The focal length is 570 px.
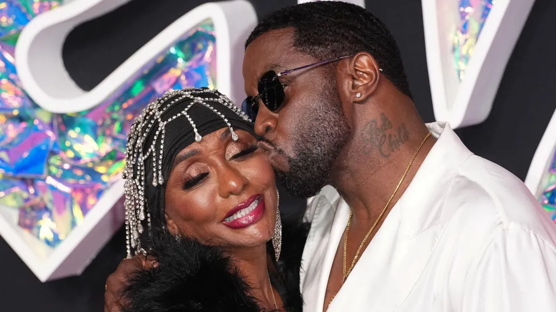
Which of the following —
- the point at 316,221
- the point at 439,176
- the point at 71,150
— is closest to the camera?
the point at 439,176

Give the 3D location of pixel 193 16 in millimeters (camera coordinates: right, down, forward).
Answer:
(-402, -668, 2730)

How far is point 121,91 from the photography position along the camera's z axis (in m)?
2.89

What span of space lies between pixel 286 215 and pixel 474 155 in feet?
3.94

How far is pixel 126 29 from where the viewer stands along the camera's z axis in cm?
317

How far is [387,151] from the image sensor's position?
200 cm

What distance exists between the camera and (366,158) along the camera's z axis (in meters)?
2.02

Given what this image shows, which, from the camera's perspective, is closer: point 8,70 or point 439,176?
point 439,176

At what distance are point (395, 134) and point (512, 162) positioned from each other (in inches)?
32.1

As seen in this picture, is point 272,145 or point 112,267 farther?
point 112,267

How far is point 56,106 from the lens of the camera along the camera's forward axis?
2.93m

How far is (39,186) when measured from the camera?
123 inches

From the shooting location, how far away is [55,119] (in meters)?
3.03

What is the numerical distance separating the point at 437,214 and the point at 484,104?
2.72ft

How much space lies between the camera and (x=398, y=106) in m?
2.03

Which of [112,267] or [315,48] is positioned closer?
[315,48]

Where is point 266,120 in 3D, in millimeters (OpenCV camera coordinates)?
(-40, -127, 2062)

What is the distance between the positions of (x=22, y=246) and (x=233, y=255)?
4.83 ft

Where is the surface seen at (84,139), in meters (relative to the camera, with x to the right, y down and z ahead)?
(-1.02, -0.09, 3.02)

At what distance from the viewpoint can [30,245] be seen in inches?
122

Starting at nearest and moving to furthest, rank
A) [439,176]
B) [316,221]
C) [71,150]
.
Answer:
[439,176] → [316,221] → [71,150]

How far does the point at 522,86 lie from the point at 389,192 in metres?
0.88

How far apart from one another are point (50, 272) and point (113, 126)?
0.84m
